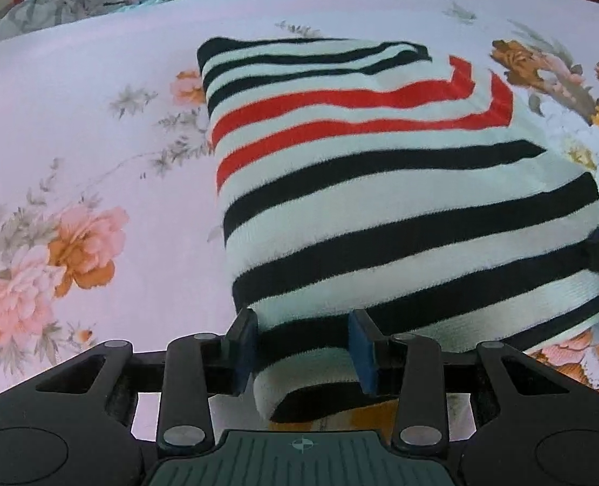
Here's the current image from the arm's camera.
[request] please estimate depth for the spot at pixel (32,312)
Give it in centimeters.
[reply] I'd estimate 19.6 cm.
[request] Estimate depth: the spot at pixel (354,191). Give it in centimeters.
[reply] Around 19.2 cm.
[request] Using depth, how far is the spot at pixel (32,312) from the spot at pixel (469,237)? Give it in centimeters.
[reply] Best guess: 24.1 cm.
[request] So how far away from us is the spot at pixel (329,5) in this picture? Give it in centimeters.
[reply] The depth is 42.6 cm.
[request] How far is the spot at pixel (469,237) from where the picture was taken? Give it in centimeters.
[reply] Close to 17.8 cm.
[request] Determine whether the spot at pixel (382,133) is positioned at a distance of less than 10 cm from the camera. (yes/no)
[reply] No.
